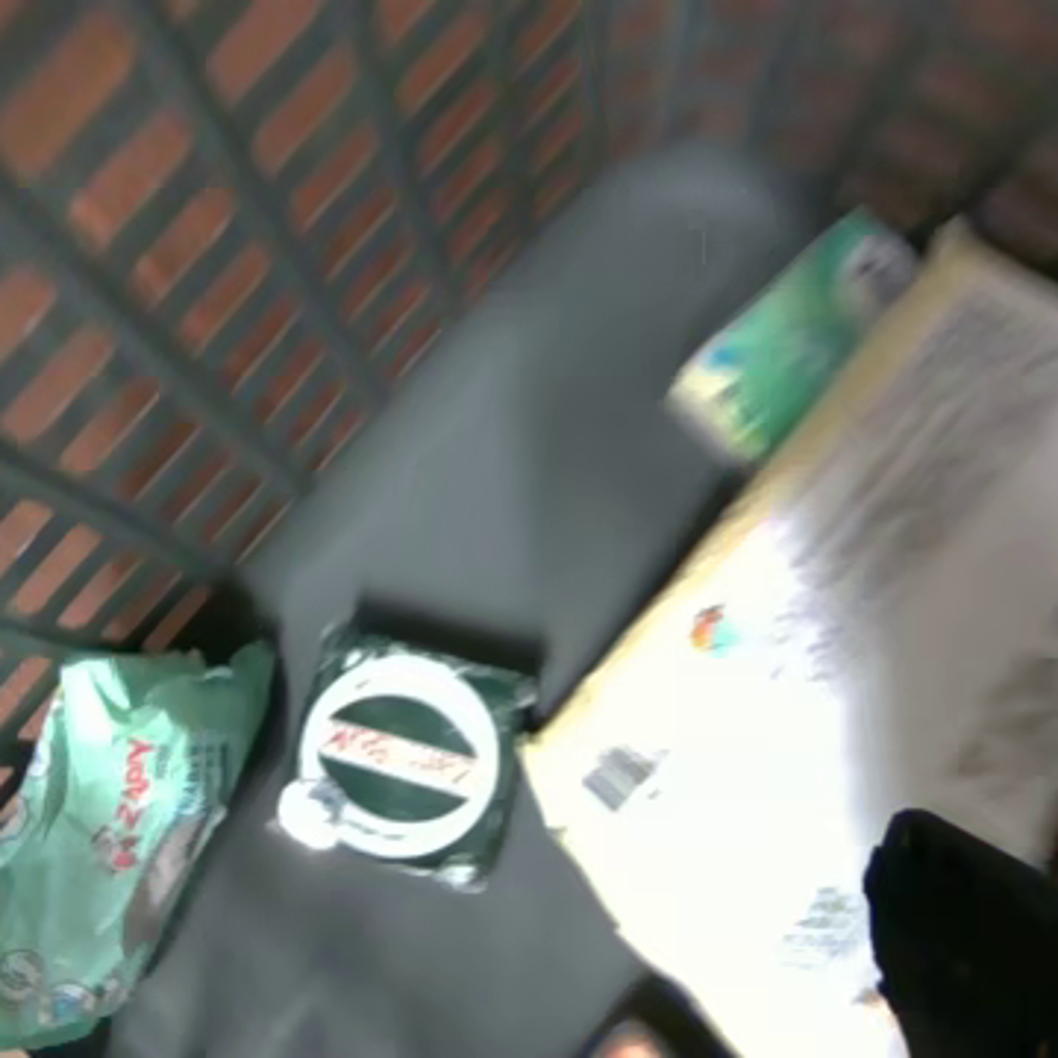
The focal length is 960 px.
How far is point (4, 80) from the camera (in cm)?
13.3
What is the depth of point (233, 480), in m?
0.261
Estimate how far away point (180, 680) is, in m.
0.263
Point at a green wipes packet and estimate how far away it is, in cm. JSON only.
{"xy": [154, 718], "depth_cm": 25.2}
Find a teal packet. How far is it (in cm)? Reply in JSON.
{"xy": [756, 377], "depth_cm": 27.6}
